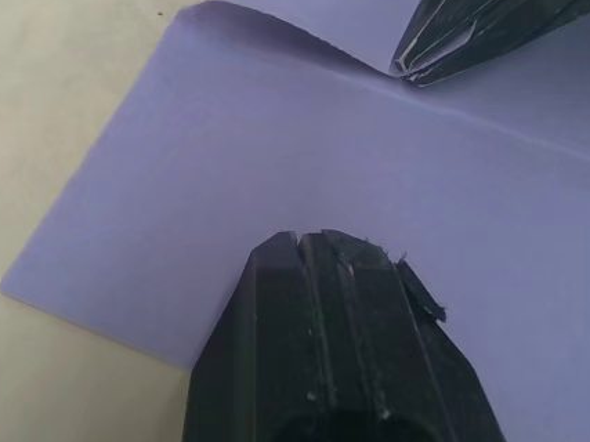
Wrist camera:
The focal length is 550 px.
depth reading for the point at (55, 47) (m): 0.121
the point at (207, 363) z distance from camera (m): 0.071
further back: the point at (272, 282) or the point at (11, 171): point at (11, 171)
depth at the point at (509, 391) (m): 0.088
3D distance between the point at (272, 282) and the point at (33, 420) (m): 0.047
